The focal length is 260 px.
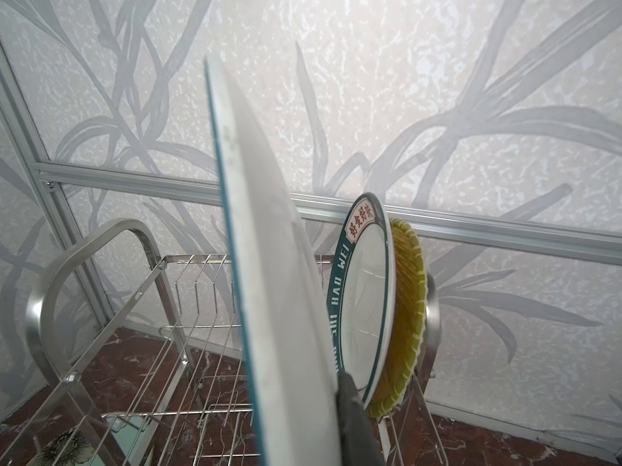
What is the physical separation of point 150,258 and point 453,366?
0.560 metres

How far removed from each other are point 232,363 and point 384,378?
51.7 cm

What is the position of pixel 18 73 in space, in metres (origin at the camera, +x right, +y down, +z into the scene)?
(-0.538, -0.276, 0.508)

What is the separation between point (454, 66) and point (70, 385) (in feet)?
1.650

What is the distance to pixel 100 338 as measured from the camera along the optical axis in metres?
0.269

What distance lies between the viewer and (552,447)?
46.3 centimetres

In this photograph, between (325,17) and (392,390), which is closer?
(392,390)

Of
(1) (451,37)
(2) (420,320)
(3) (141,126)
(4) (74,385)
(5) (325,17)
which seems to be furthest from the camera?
(3) (141,126)

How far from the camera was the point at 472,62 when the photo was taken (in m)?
0.311

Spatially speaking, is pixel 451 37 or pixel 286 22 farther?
pixel 286 22

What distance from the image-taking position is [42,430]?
50.2 cm

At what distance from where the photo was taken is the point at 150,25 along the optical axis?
0.405m

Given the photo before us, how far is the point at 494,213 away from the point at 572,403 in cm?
39.5

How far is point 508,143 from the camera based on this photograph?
334 millimetres

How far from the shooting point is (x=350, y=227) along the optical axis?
1.058 feet

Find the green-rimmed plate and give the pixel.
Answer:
(365, 307)

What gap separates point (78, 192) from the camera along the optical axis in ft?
1.953

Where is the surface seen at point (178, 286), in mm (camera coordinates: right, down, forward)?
(-315, 120, 641)
